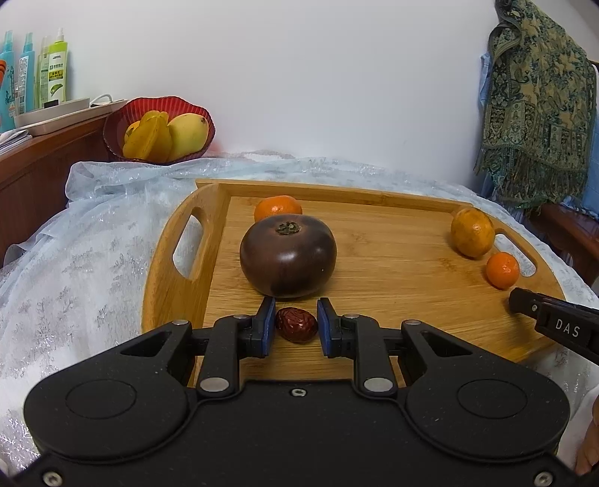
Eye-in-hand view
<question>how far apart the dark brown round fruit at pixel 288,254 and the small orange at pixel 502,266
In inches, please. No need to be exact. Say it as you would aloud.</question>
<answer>Eight inches</answer>
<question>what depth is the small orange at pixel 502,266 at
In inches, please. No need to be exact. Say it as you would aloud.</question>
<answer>Eight inches</answer>
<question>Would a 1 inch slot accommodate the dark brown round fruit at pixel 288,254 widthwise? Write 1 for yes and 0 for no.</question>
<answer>0</answer>
